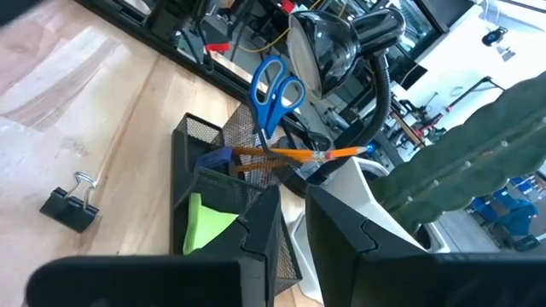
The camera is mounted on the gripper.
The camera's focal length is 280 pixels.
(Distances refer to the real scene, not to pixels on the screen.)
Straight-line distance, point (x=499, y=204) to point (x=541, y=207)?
Roughly 0.62 m.
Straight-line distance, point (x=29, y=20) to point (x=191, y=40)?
Roughly 0.24 m.
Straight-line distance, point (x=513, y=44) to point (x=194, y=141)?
Roughly 5.09 m.
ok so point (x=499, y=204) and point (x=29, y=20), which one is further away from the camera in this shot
Probably point (x=499, y=204).
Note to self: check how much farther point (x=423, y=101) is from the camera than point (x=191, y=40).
Roughly 3.66 m farther from the camera.
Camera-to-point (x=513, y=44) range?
The depth is 3.80 m.
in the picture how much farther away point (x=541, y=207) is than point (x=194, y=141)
4.79 m.
